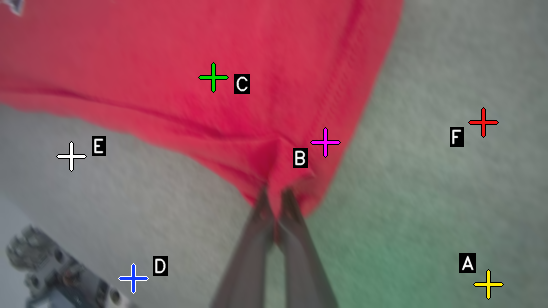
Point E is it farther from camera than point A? Yes
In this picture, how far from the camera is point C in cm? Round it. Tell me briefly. Roughly 10 centimetres from the viewpoint.
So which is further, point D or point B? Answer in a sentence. Point D is the farther one.
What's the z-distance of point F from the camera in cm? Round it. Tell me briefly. Roughly 7 centimetres from the viewpoint.
